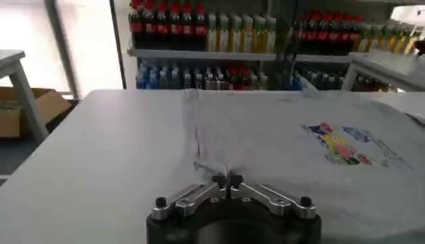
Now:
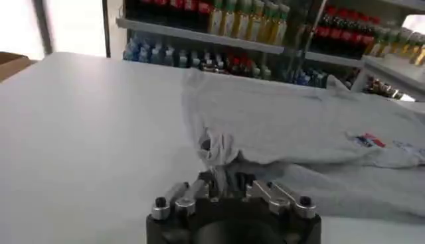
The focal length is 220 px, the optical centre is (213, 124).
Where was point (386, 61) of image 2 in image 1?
[370, 56]
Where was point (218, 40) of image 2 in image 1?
[216, 56]
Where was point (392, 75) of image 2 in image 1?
[375, 69]
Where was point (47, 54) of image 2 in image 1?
[70, 85]
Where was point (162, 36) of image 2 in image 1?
[167, 58]
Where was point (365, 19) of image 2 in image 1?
[350, 18]
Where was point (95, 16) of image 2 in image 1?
[108, 48]
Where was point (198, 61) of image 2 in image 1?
[200, 76]
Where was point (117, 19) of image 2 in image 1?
[128, 50]
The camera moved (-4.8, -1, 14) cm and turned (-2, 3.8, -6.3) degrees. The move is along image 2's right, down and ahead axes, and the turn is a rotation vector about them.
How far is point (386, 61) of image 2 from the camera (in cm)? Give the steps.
Same point in image 1: (370, 56)
Lens distortion: small
With the camera's turn undone = (370, 56) rotated by (2, -3.8, 6.3) degrees = (357, 67)
Parallax in x = 357 - 386 = -29 px
Pixels from centre = 357 - 213 = 144 px
Depth = (focal length * move right - pixels from centre * move ahead) / parallax = (220 * (-4.8) - 144 * 14) / (-29) = (-1056 - 2016) / (-29) = -3072 / (-29) = 105.9 cm
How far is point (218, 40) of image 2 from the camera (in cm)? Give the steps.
Same point in image 1: (216, 56)
Lens distortion: small
With the camera's turn undone = (216, 56) rotated by (2, -3.8, 6.3) degrees = (209, 47)
Parallax in x = 209 - 218 = -9 px, too small to triangulate
Depth ≈ 116.4 cm
